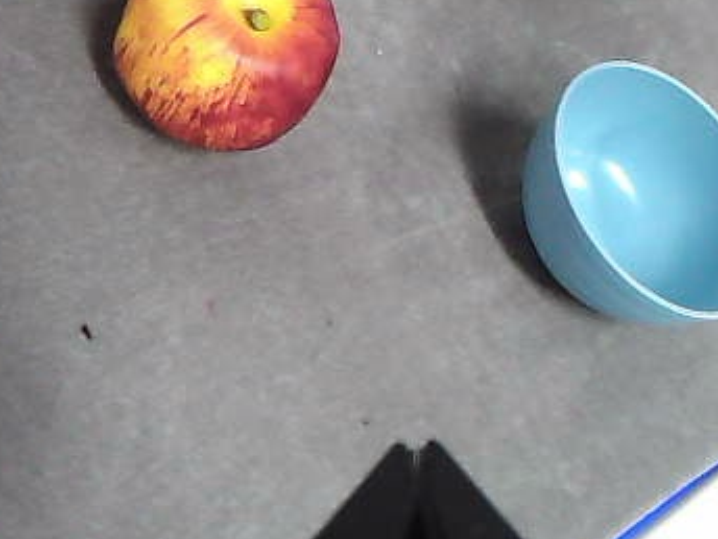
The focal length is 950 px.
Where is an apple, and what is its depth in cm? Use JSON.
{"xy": [228, 24], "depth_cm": 31.3}
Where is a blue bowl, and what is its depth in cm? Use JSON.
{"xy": [645, 207], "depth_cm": 46.5}
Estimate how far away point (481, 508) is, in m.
0.111
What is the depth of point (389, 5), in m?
0.448
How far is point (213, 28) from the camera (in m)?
0.310
